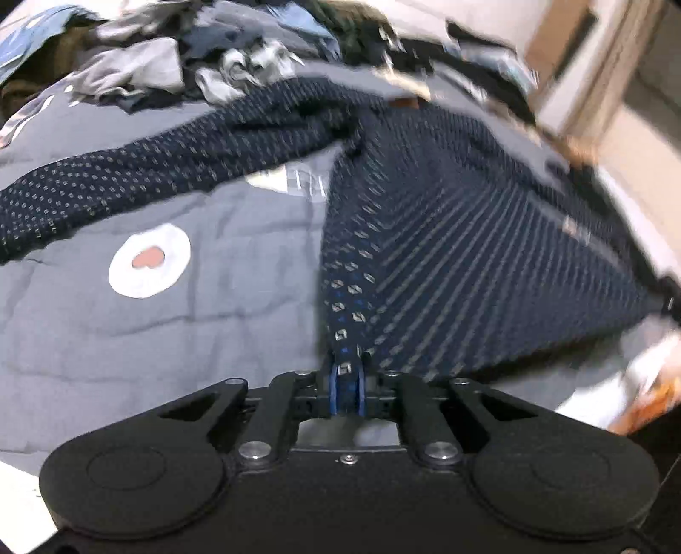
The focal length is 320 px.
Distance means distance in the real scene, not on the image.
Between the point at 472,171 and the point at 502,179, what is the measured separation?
0.063 m

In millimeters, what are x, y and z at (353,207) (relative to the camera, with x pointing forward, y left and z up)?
(280, -4, 66)

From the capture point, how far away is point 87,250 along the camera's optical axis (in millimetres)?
188

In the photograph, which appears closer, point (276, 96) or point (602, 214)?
point (276, 96)

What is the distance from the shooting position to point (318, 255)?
258 millimetres

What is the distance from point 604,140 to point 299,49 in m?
1.729

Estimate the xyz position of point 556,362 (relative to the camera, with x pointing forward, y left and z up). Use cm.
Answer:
(27.7, -21.8, -8.4)

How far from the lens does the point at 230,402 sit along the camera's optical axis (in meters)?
0.079

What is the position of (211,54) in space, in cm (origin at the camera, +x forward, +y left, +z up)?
(36.4, 21.2, 34.9)

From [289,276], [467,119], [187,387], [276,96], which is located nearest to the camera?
[187,387]

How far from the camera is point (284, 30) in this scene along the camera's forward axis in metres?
0.610

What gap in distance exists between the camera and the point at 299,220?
0.274 meters

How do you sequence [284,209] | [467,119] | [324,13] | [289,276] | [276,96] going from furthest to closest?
[324,13], [467,119], [276,96], [284,209], [289,276]

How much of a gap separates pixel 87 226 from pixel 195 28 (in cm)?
41.2

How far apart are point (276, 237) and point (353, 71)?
699mm

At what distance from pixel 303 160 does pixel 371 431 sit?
0.284 metres

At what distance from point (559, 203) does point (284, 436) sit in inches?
25.92

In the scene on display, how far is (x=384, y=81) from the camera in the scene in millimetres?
743

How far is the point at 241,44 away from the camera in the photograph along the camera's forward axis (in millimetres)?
398

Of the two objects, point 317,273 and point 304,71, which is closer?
point 317,273

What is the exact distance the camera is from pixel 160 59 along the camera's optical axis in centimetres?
30.3

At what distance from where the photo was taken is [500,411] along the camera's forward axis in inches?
3.09

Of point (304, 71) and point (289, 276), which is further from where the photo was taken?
point (304, 71)
